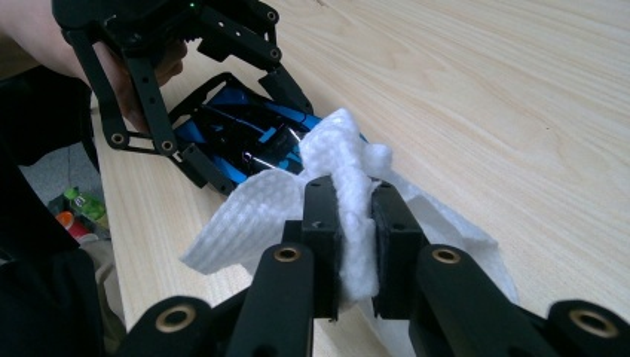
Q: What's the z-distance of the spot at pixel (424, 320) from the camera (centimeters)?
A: 6.5
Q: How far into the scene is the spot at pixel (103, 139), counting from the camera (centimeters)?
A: 28.0
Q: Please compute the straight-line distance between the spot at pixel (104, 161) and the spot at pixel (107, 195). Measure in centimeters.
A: 4.2
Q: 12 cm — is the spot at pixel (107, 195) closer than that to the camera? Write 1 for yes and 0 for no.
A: 0
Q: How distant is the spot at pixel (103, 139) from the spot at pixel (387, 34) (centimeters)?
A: 26.5
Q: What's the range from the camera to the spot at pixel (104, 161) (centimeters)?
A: 25.9
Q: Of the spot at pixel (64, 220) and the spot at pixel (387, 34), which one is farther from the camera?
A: spot at pixel (64, 220)
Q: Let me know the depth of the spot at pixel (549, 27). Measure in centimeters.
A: 24.2
